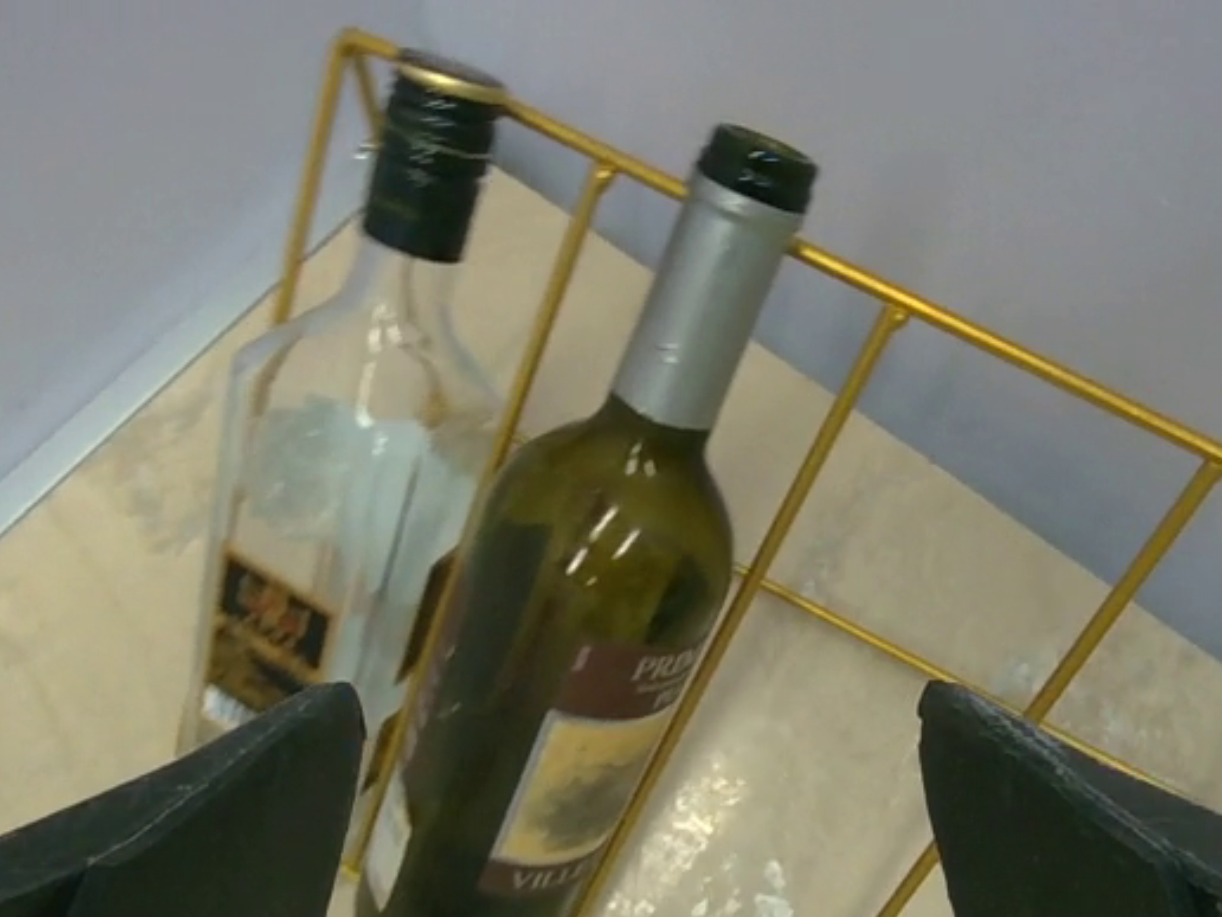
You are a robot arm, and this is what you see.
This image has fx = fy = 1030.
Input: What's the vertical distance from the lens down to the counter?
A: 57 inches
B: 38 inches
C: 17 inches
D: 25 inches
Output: C
